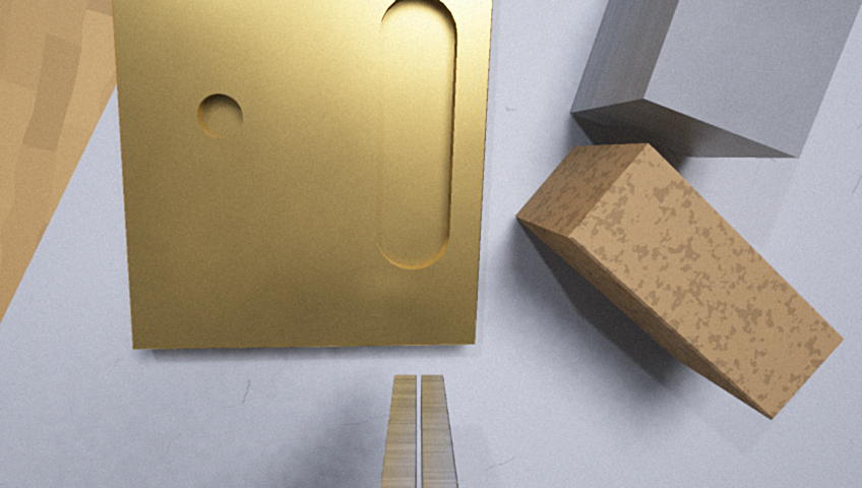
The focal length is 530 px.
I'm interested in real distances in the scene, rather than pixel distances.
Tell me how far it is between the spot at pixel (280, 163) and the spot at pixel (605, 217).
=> 100 millimeters
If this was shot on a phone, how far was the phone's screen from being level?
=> 12 deg
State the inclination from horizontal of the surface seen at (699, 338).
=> 0 deg
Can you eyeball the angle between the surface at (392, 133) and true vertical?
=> 90 deg
